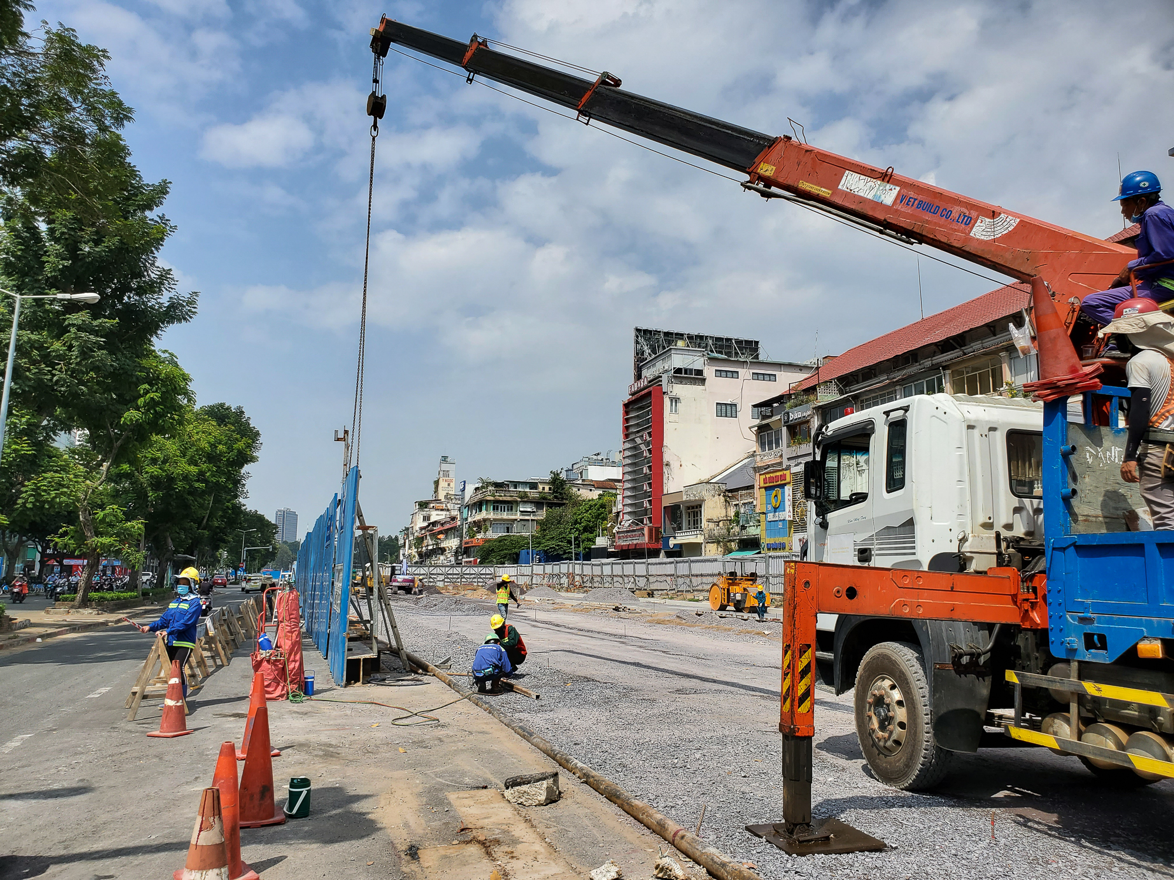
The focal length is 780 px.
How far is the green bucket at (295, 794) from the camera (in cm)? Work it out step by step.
Endpoints: (298, 777), (296, 818)
True size ≈ 28.5 cm
Size in the image = √((298 - 296)² + (818 - 777)²) = 41 px
Distance = focal length × true size / size in the image = 780 × 28.5 / 41 = 542.2 cm
